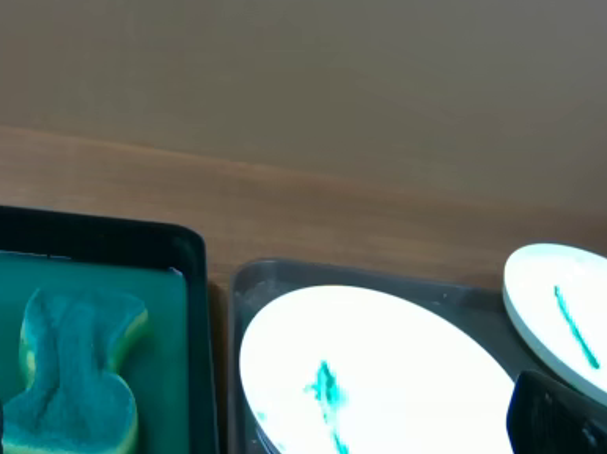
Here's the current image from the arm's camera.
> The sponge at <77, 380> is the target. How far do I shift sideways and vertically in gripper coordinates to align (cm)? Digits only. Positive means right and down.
[-9.2, 12.0]
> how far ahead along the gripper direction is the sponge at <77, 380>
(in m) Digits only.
0.130
